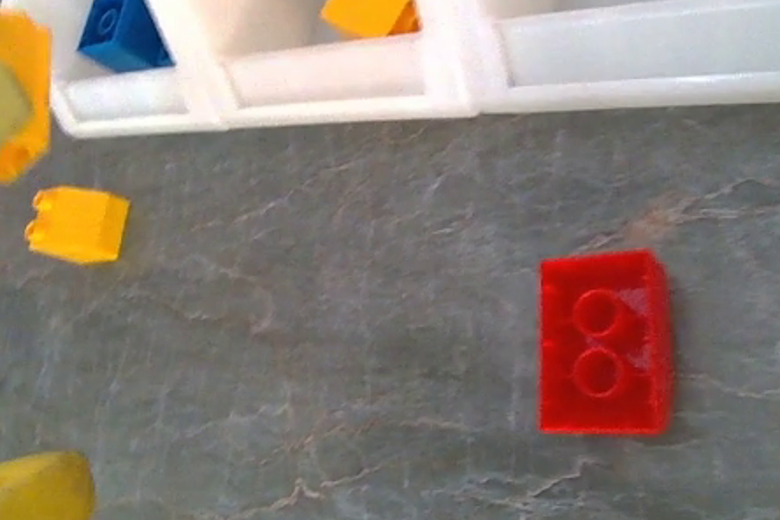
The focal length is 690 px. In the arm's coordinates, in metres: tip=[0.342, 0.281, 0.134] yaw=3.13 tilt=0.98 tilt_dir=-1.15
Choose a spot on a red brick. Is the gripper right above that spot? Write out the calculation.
Red brick: pixel (606, 341)
Going straight down, the gripper lands at: (665, 500)
Error right in the picture: about -0.005 m
Error up in the picture: about 0.039 m
Picture right, in the arm's axes = (cos(yaw), sin(yaw)) = (cos(3.13), sin(3.13)) = (-1.000, 0.012)
Picture up, in the arm's axes = (-sin(yaw), cos(yaw)) = (-0.012, -1.000)
Move = error right * picture right + error up * picture up = -0.005 * (-1.000, 0.012) + 0.039 * (-0.012, -1.000) = (0.005, -0.039) m
Target = tip + move = (0.342, 0.281) + (0.005, -0.039) = (0.347, 0.242) m
Distance to move = sqrt(0.005^2 + (-0.039)^2) = 0.039 m
Lined up (within 0.02 m)? 0.039 >= 0.02, so no
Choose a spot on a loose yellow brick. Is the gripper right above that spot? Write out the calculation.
Loose yellow brick: pixel (81, 225)
Going straight down, the gripper lands at: (665, 500)
Error right in the picture: about -0.258 m
Error up in the picture: about 0.127 m
Picture right, in the arm's axes = (cos(yaw), sin(yaw)) = (cos(3.13), sin(3.13)) = (-1.000, 0.012)
Picture up, in the arm's axes = (-sin(yaw), cos(yaw)) = (-0.012, -1.000)
Move = error right * picture right + error up * picture up = -0.258 * (-1.000, 0.012) + 0.127 * (-0.012, -1.000) = (0.256, -0.130) m
Target = tip + move = (0.342, 0.281) + (0.256, -0.130) = (0.598, 0.151) m
Distance to move = sqrt(0.256^2 + (-0.130)^2) = 0.287 m
Lined up (within 0.02 m)? 0.287 >= 0.02, so no
